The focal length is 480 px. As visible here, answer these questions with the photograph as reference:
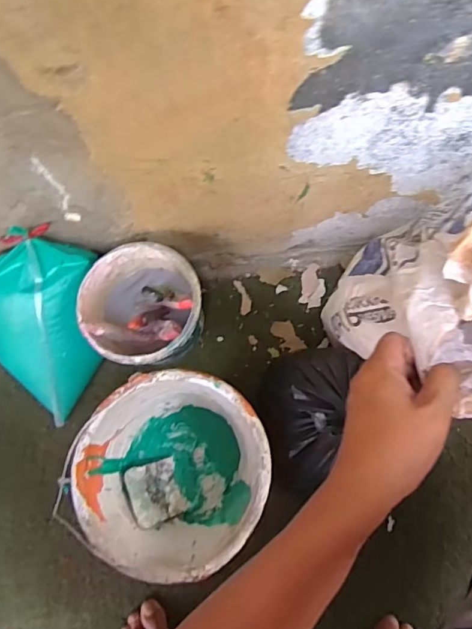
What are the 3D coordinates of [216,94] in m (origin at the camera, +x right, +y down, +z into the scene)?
(-0.018, -0.208, 0.436)

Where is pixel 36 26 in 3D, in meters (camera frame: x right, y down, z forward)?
(-0.146, -0.213, 0.346)

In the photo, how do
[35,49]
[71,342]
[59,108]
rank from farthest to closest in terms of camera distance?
1. [71,342]
2. [59,108]
3. [35,49]

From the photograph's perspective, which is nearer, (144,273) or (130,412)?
(130,412)

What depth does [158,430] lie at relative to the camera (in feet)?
2.619

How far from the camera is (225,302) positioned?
2.729ft

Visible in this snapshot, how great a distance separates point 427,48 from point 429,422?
310mm

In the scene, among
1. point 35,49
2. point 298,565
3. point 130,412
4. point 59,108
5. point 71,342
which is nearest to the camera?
point 298,565

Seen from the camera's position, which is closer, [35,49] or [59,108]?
[35,49]

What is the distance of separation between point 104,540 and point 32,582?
245mm

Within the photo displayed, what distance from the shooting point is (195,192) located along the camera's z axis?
24.33 inches

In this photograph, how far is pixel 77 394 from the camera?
2.666ft

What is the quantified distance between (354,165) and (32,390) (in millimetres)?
606

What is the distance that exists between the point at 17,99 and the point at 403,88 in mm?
358

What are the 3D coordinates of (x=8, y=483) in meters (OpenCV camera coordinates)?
(-0.358, 0.263, 0.821)

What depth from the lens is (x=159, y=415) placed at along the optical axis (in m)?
0.797

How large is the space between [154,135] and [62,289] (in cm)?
32.9

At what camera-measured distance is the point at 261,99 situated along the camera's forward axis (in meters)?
0.442

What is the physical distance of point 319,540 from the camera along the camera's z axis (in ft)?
1.012

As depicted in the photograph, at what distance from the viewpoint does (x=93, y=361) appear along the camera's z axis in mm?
816

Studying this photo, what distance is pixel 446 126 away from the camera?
49.3 centimetres

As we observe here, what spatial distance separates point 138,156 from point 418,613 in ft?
2.432
